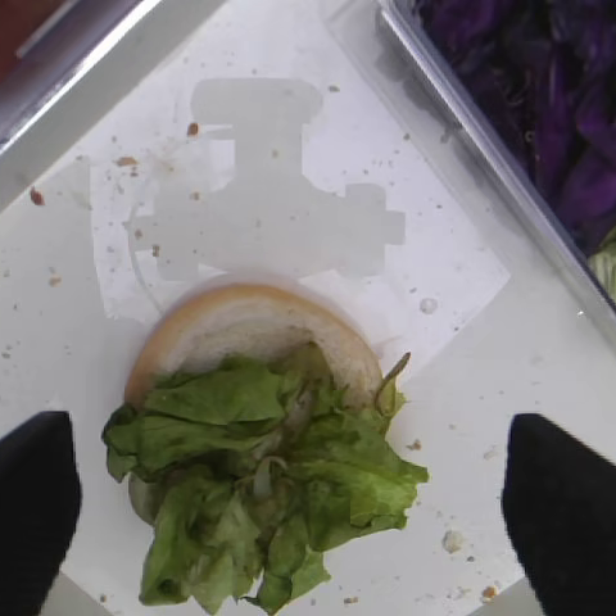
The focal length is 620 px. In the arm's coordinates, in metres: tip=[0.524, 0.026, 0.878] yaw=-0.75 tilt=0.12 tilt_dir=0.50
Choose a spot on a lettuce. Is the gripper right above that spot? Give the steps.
Lettuce: pixel (256, 474)
Spot straight below the gripper: (279, 322)
Offset right in the picture ≈ -0.008 m
Offset up in the picture ≈ -0.041 m
Picture right, in the arm's axes = (cos(yaw), sin(yaw)) = (cos(-0.75), sin(-0.75)) = (0.732, -0.682)
Picture up, in the arm's axes = (-sin(yaw), cos(yaw)) = (0.682, 0.732)
Move = offset right · picture right + offset up · picture up = -0.008 · (0.732, -0.682) + (-0.041) · (0.682, 0.732) = (-0.034, -0.025) m
Target = tip + move = (0.524, 0.026) + (-0.034, -0.025) = (0.490, 0.001) m
Distance to move = √((-0.034)² + (-0.025)²) = 0.042 m
Lined up (within 0.02 m)? 0.042 ≥ 0.02, so no
